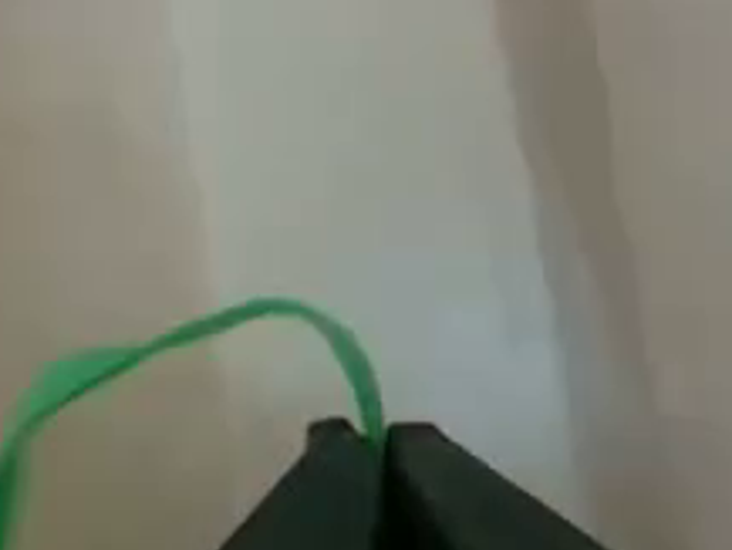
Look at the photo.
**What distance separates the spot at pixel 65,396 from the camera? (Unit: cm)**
13.2 cm

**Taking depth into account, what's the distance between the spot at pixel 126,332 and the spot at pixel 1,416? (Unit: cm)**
1.8 cm

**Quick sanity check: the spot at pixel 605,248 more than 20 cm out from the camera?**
nope

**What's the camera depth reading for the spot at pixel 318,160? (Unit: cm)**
14.2 cm

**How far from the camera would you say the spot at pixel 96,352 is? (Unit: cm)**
13.4 cm

